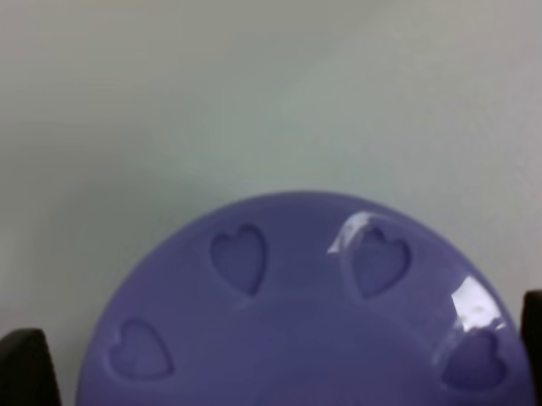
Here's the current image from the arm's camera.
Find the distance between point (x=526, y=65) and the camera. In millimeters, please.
That's 139mm.
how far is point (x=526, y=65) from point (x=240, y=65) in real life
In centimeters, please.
Just about 7.0cm.
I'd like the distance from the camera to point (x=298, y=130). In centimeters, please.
14.2cm from the camera.
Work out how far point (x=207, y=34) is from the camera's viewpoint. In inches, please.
Point (x=207, y=34) sits about 5.7in away.
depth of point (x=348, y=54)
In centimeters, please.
It's roughly 14.2cm from the lens.
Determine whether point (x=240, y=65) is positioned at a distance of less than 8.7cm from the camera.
no
